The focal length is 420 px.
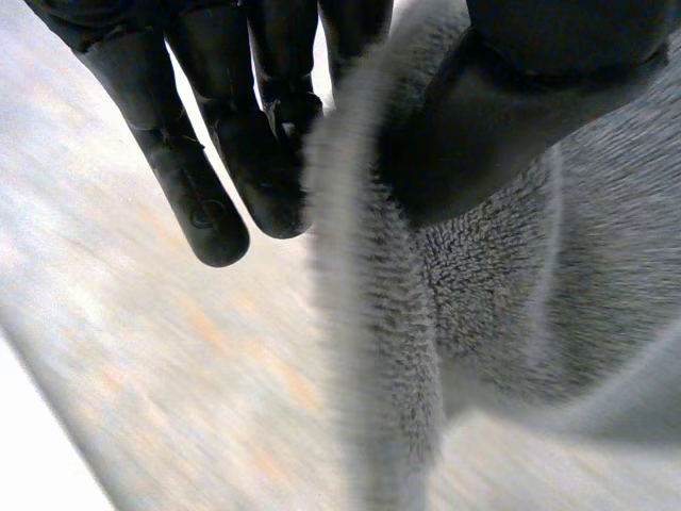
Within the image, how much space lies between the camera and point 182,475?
1.719 feet

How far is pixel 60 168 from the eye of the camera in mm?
648

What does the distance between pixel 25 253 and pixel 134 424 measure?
0.312 meters

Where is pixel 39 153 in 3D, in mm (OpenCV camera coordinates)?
(-479, -167, 656)

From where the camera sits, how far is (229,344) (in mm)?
565

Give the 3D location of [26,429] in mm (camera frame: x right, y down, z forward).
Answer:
(-414, 224, 543)

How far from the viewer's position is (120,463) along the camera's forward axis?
53.4cm

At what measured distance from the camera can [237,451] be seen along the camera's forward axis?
20.71 inches

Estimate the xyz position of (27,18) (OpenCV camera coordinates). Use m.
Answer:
(-0.556, -0.425, 0.735)

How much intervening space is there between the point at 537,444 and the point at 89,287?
636 mm

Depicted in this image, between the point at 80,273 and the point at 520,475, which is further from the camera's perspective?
the point at 80,273

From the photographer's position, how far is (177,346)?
57.0 centimetres

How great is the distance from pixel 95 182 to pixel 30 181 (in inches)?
4.17

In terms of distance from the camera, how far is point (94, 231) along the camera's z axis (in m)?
0.621

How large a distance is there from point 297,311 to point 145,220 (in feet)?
0.889

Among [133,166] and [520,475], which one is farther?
[133,166]

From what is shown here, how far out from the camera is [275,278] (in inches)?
22.98

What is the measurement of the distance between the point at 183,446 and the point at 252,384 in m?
0.116

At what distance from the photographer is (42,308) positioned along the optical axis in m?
0.602

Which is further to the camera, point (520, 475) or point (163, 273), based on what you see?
point (163, 273)

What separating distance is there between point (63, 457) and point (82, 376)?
0.102m
